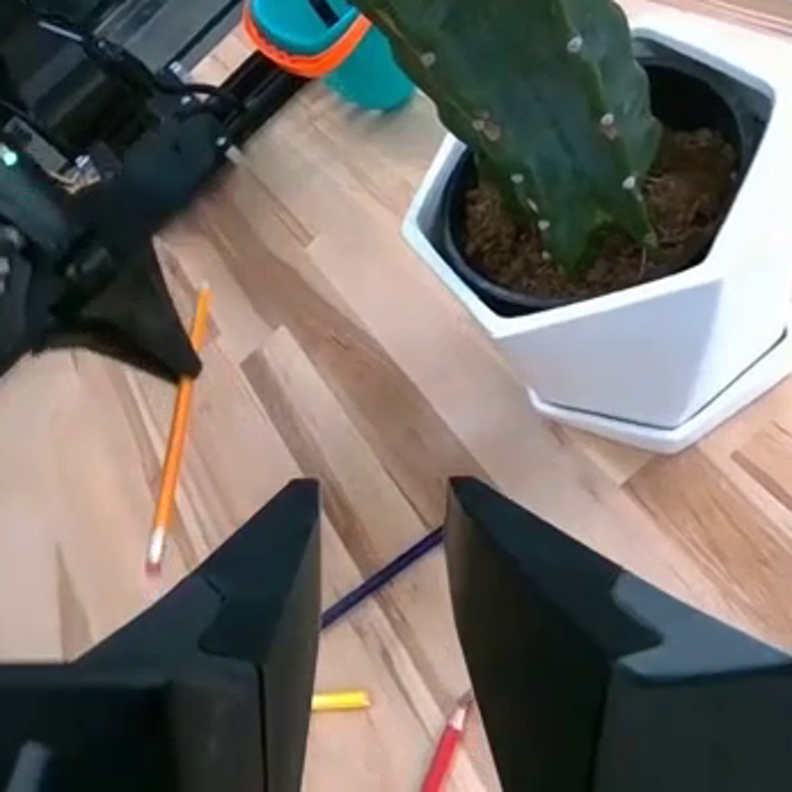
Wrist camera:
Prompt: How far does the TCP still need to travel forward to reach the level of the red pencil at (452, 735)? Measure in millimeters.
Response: About 163 millimeters.

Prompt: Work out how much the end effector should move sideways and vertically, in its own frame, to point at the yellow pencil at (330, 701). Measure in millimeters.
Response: Left by 5 millimeters and down by 228 millimeters.

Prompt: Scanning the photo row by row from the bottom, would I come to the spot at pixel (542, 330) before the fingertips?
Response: No.

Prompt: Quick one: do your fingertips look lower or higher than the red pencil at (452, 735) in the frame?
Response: Higher.

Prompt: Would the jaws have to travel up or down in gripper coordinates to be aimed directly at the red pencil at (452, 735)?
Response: Down.

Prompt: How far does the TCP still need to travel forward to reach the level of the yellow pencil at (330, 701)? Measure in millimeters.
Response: About 199 millimeters.

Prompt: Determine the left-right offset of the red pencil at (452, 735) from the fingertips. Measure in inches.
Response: Right by 2 inches.

